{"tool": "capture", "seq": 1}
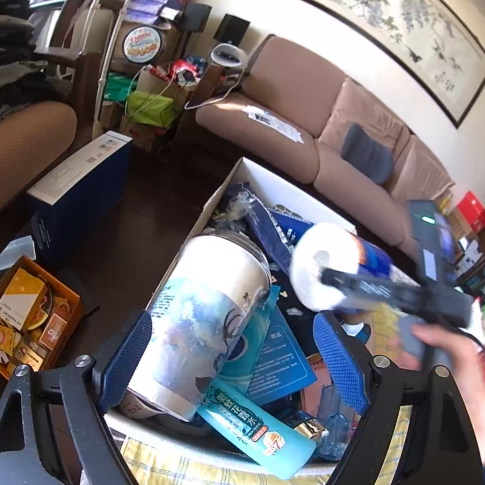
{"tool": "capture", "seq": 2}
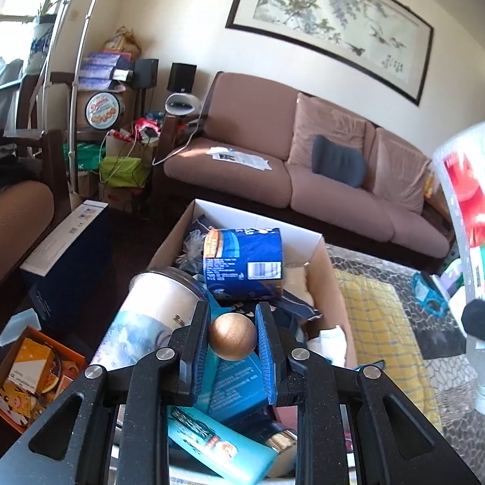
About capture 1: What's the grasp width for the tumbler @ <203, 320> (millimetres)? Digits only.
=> 61
